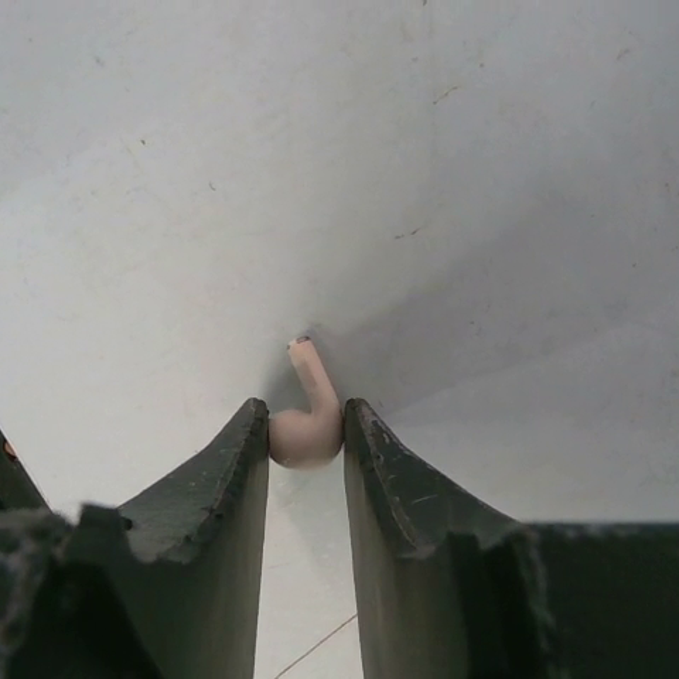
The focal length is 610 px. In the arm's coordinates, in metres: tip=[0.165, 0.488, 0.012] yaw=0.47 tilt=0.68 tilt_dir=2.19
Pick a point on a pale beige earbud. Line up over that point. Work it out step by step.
Pale beige earbud: at (304, 432)
Where the gripper would land: (304, 413)
Gap right in the image ≈ 0.000 m
Gap up in the image ≈ -0.003 m
Image right, in the arm's axes = (cos(yaw), sin(yaw)) = (cos(0.47), sin(0.47)) = (0.892, 0.453)
Image up, in the arm's axes = (-sin(yaw), cos(yaw)) = (-0.453, 0.892)
Move = gap right × image right + gap up × image up = 0.000 × (0.892, 0.453) + (-0.003) × (-0.453, 0.892) = (0.001, -0.003) m
New position = tip + move = (0.165, 0.488) + (0.001, -0.003) = (0.166, 0.485) m
Distance to move = √(0.001² + (-0.003)²) = 0.003 m
Lined up before moving (within 0.02 m)? 0.003 < 0.02, so yes
